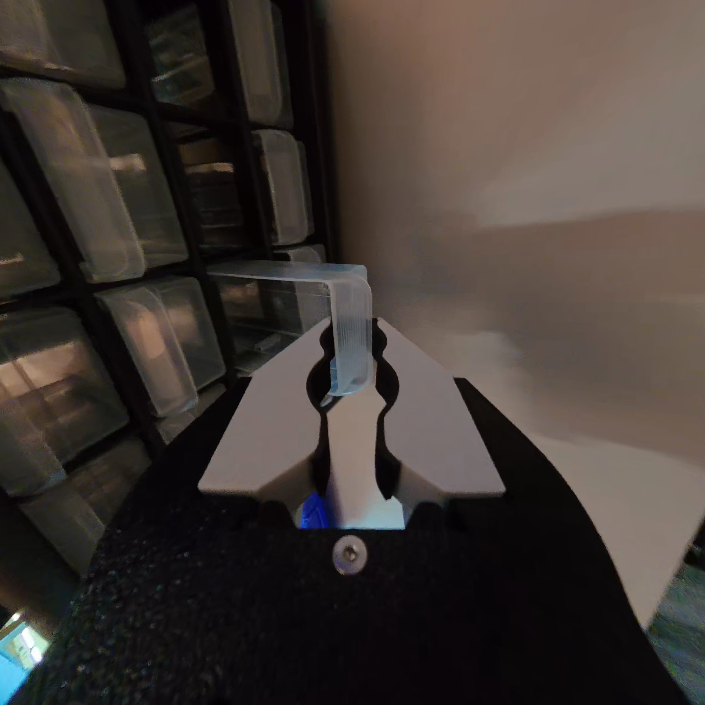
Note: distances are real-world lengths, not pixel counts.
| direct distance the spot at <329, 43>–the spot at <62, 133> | 6.2 inches |
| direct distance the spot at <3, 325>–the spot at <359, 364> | 4.7 inches |
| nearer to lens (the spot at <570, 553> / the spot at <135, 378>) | the spot at <570, 553> |
